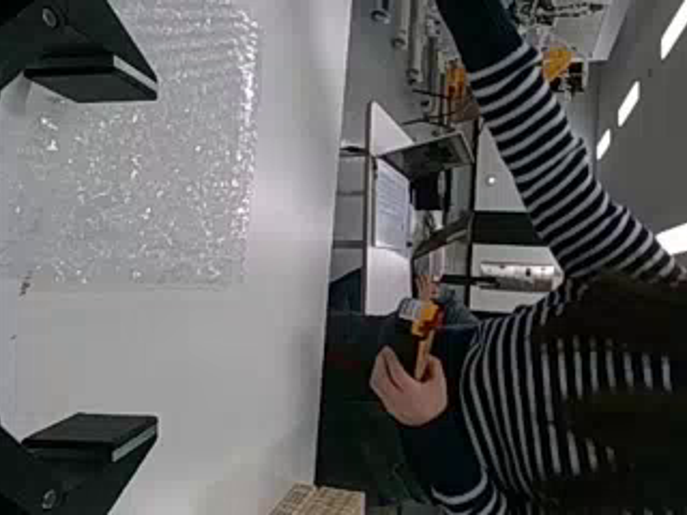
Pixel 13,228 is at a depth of 10 inches.
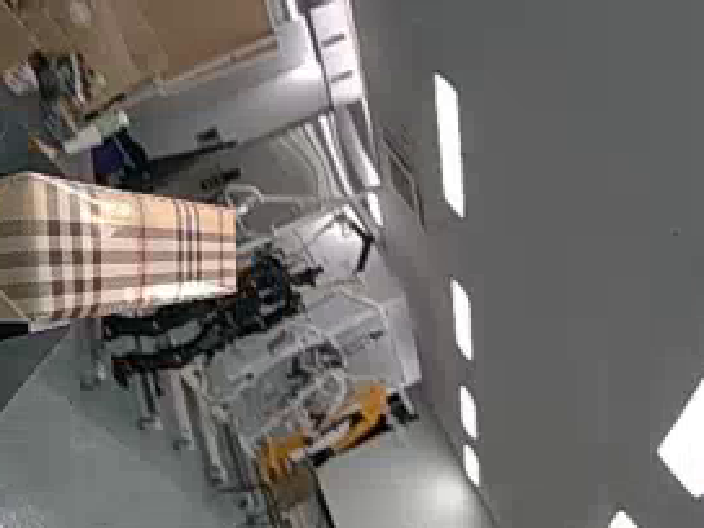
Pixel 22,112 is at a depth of 51 inches.
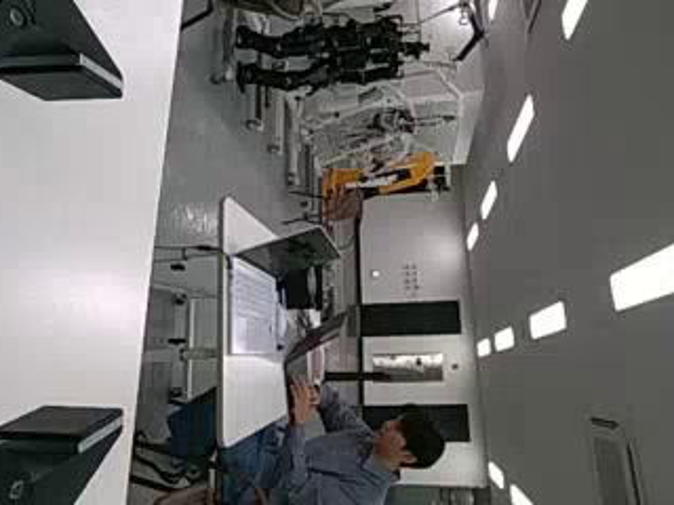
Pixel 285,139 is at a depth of 176 inches.
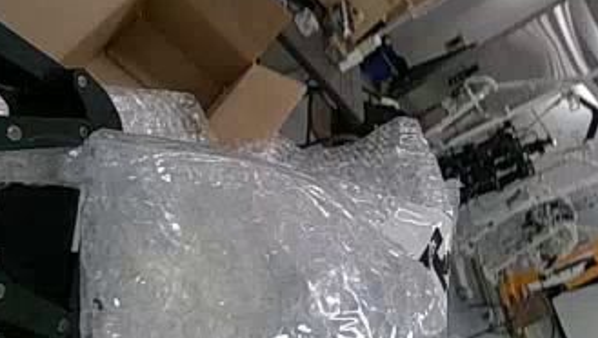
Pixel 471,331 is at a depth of 148 inches.
